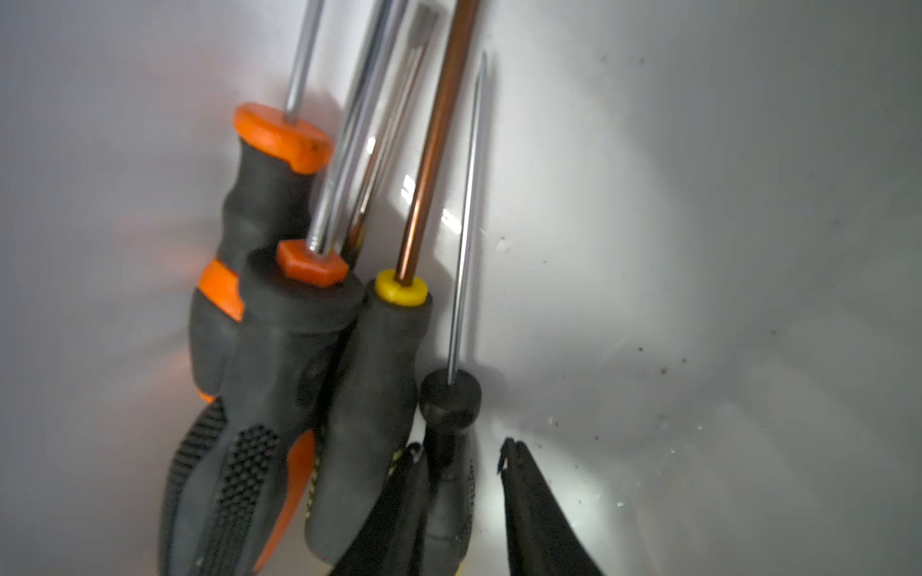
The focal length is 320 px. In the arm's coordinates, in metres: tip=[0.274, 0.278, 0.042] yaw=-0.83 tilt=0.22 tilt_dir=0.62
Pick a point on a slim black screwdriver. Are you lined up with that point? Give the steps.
Slim black screwdriver: pixel (448, 400)
Spot straight below the gripper: (464, 463)
Offset right in the picture ~ -0.004 m
Offset up in the picture ~ 0.019 m
Picture right, in the arm's axes = (cos(yaw), sin(yaw)) = (cos(-0.83), sin(-0.83)) = (0.675, -0.738)
Picture up, in the arm's axes = (-sin(yaw), cos(yaw)) = (0.738, 0.675)
Move = offset right * picture right + offset up * picture up = -0.004 * (0.675, -0.738) + 0.019 * (0.738, 0.675) = (0.011, 0.016) m
Goal = tip + move = (0.274, 0.278) + (0.011, 0.016) = (0.285, 0.294) m
Length of the move = sqrt(0.011**2 + 0.016**2) = 0.019 m
Lined up (within 0.02 m)? 0.019 < 0.02, so yes
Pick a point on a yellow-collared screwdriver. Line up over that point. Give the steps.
Yellow-collared screwdriver: pixel (380, 374)
Spot straight below the gripper: (464, 463)
Offset right in the picture ~ -0.022 m
Offset up in the picture ~ 0.029 m
Picture right, in the arm's axes = (cos(yaw), sin(yaw)) = (cos(-0.83), sin(-0.83)) = (0.675, -0.738)
Picture up, in the arm's axes = (-sin(yaw), cos(yaw)) = (0.738, 0.675)
Move = offset right * picture right + offset up * picture up = -0.022 * (0.675, -0.738) + 0.029 * (0.738, 0.675) = (0.007, 0.036) m
Goal = tip + move = (0.274, 0.278) + (0.007, 0.036) = (0.281, 0.314) m
Length of the move = sqrt(0.007**2 + 0.036**2) = 0.037 m
Already lined up (within 0.02 m)? 0.037 >= 0.02, so no
